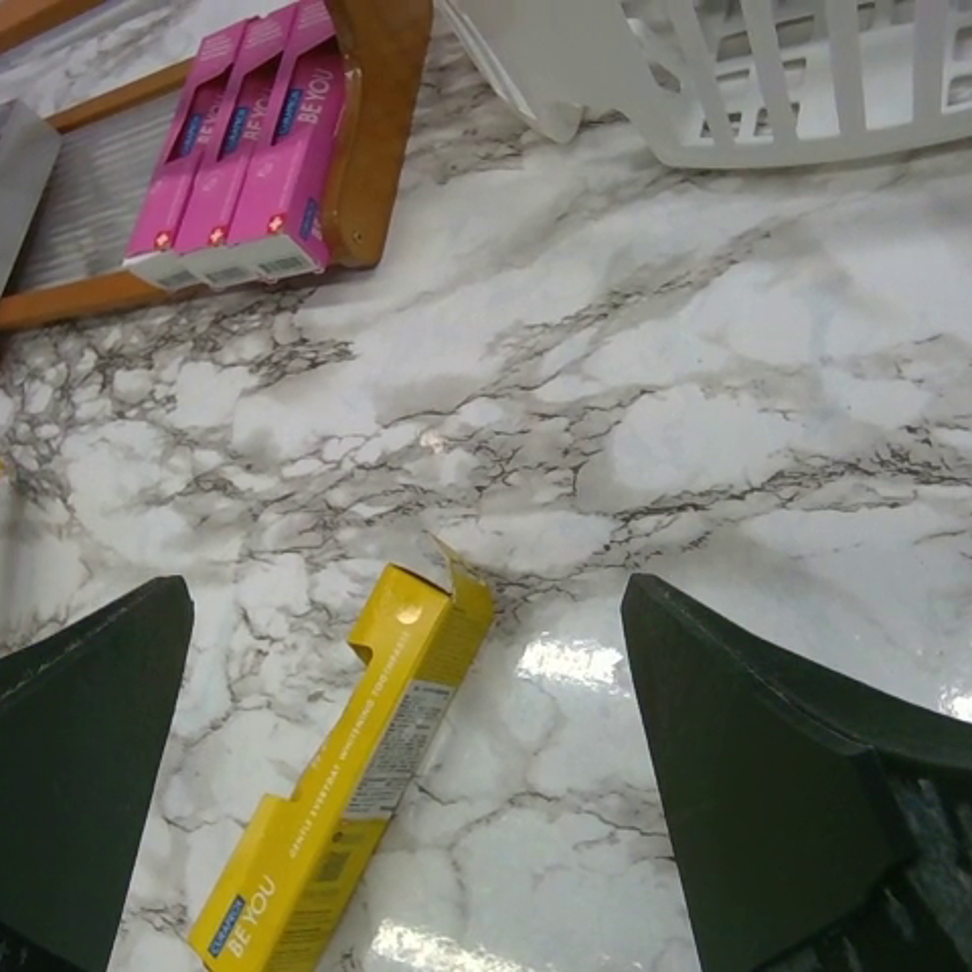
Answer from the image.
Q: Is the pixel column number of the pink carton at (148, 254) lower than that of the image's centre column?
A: yes
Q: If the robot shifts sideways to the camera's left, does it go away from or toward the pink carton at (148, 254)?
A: toward
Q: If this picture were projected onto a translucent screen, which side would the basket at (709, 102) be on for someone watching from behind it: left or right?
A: left
